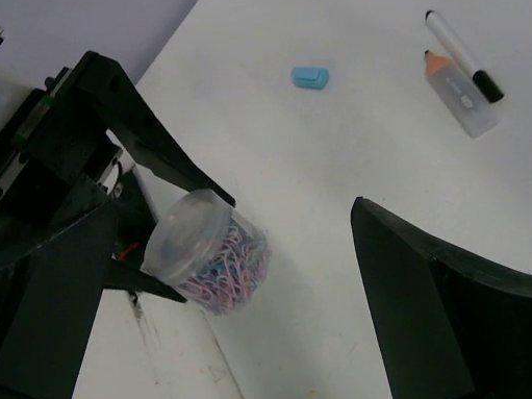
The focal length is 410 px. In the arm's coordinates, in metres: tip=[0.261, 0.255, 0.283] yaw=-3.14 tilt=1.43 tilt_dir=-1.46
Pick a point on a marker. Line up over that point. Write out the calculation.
Marker: at (464, 57)
Going straight down, the gripper lands at: (442, 304)
Error right in the image ≈ 0.073 m
Error up in the image ≈ 0.205 m
Image right, in the arm's axes = (cos(yaw), sin(yaw)) = (cos(-3.14), sin(-3.14)) = (-1.000, -0.002)
Image up, in the arm's axes = (-sin(yaw), cos(yaw)) = (0.002, -1.000)
Move = error right × image right + error up × image up = 0.073 × (-1.000, -0.002) + 0.205 × (0.002, -1.000) = (-0.073, -0.205) m
Target = tip + move = (0.261, 0.255) + (-0.073, -0.205) = (0.188, 0.050) m
Length of the move = √((-0.073)² + (-0.205)²) = 0.218 m
Lined up before the move (within 0.02 m)? 0.218 ≥ 0.02, so no
